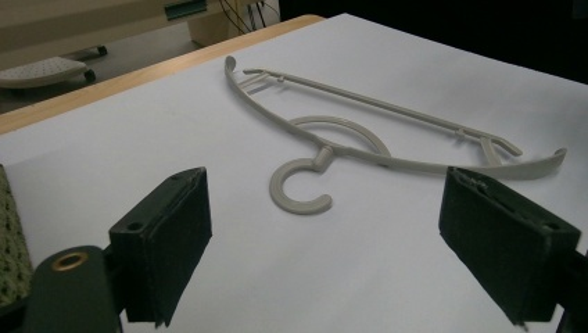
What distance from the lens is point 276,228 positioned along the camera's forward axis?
246 millimetres

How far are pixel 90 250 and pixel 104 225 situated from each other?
0.216 meters

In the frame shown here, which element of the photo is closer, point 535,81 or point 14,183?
point 14,183

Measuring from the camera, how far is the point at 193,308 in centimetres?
19.9

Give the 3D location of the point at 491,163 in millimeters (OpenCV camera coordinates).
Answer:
(192, -3, 288)

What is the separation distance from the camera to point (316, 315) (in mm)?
195

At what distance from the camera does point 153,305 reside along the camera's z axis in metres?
0.066

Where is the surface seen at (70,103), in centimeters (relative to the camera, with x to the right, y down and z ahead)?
(-30.4, -8.5, 40.6)

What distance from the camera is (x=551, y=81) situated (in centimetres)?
42.2

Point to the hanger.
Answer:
(361,142)

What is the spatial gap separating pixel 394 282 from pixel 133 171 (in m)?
0.255

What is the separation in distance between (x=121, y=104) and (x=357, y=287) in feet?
1.164

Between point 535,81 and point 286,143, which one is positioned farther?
point 535,81

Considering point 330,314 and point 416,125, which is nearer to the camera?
point 330,314

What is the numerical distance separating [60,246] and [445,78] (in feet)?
1.599

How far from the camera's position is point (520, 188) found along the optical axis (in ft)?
0.904

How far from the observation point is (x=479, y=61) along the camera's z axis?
47.2cm

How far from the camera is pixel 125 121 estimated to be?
1.168 ft
